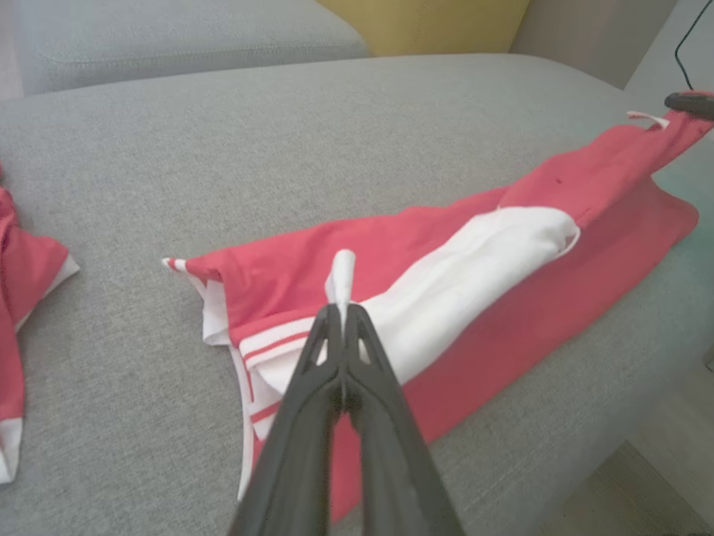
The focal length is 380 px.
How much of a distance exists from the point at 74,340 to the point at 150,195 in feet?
0.35

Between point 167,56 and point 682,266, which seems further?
point 167,56

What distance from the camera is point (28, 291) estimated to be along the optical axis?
163 millimetres

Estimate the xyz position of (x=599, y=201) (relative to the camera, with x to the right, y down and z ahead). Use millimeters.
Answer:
(162, -45, 258)

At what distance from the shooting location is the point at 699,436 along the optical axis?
631 mm

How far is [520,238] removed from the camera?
0.16 meters

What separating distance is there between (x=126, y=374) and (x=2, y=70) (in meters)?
1.51

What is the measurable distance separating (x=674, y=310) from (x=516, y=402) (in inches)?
7.44

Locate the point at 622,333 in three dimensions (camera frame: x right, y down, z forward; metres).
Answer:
(0.188, 0.046, 0.269)

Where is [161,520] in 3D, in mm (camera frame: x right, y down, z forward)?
(-77, 100, 140)

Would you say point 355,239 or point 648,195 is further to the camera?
point 648,195

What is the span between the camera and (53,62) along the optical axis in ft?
1.55

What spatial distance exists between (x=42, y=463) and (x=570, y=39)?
98.3cm

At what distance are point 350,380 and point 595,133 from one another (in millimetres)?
479

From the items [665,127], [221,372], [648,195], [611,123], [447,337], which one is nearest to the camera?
[447,337]

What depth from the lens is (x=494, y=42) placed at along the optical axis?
2.598 feet

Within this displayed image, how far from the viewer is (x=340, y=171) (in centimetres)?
29.1

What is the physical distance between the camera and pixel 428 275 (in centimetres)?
14.8

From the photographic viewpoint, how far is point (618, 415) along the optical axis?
0.25 m

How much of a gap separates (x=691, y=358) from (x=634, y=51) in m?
0.82

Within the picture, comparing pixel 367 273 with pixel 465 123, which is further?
pixel 465 123

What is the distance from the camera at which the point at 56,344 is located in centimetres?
16.8

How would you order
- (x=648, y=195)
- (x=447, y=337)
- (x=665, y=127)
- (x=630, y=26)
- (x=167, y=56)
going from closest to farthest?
1. (x=447, y=337)
2. (x=665, y=127)
3. (x=648, y=195)
4. (x=167, y=56)
5. (x=630, y=26)
